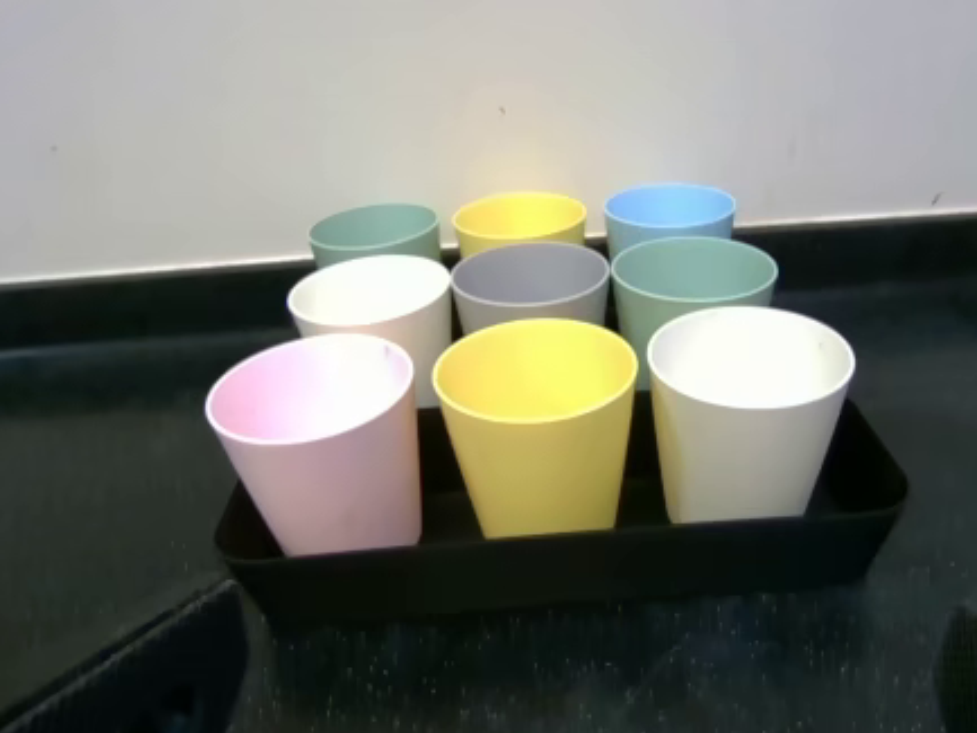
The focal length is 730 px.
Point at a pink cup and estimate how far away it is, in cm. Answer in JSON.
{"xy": [314, 440], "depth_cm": 23.6}
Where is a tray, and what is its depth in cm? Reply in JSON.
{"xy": [569, 573], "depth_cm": 26.9}
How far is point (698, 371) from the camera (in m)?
0.295
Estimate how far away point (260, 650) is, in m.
0.273
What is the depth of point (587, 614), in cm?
27.9
